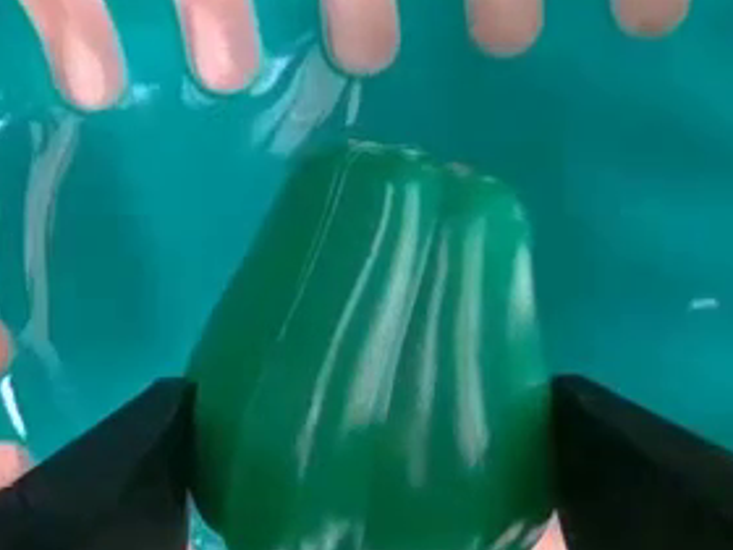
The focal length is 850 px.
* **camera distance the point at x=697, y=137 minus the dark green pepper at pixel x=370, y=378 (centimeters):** 7
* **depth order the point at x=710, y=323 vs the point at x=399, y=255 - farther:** point at x=710, y=323
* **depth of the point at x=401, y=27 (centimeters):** 16
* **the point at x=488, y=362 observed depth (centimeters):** 9
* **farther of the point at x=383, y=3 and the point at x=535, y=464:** point at x=383, y=3
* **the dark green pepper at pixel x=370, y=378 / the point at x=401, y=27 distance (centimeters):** 9
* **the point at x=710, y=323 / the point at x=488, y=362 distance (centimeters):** 9
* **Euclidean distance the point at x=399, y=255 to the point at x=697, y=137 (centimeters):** 9
